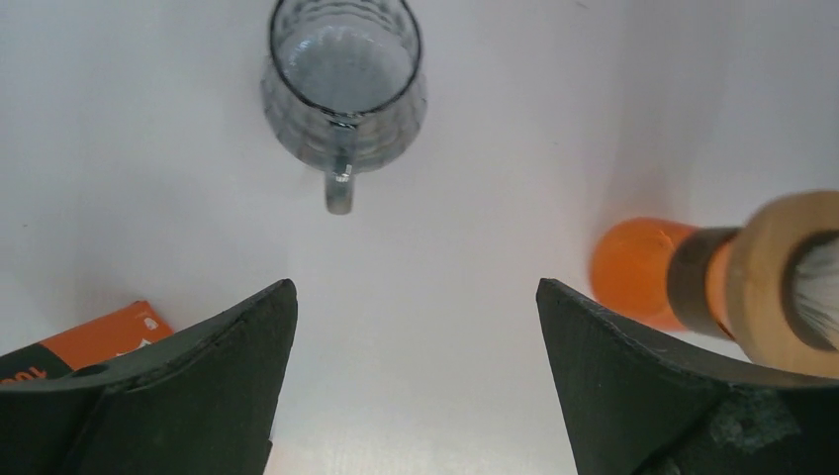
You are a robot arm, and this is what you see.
the round light wooden collar ahead of fingertips along the gripper's axis: 5.9 cm
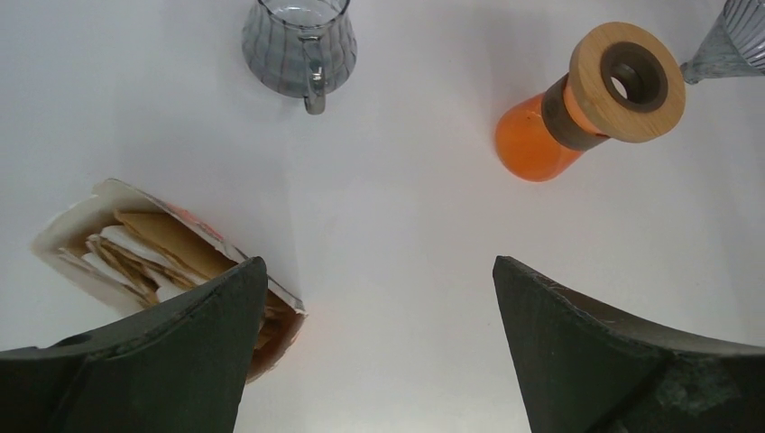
the box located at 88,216 ahead of fingertips along the gripper's axis: 5.6 cm
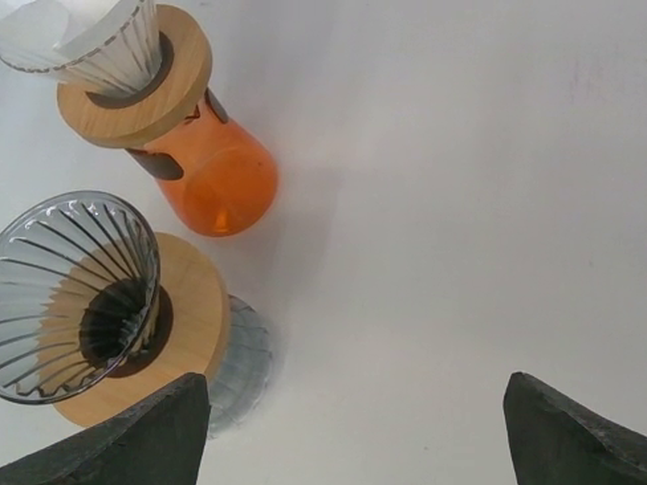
the orange-based stand located at 207,162 ahead of fingertips along the gripper's axis: 24.9 cm
